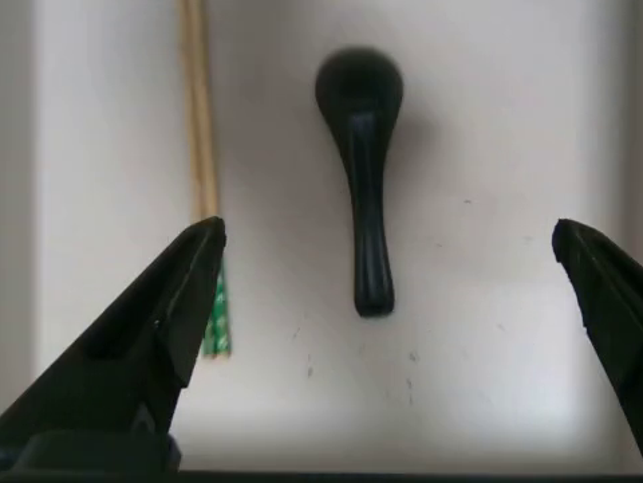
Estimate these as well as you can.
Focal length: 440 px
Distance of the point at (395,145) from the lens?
Roughly 22.6 centimeters from the viewpoint.
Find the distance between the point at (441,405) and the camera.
24.0 centimeters from the camera.
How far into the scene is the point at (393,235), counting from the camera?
Around 23.1 centimeters.
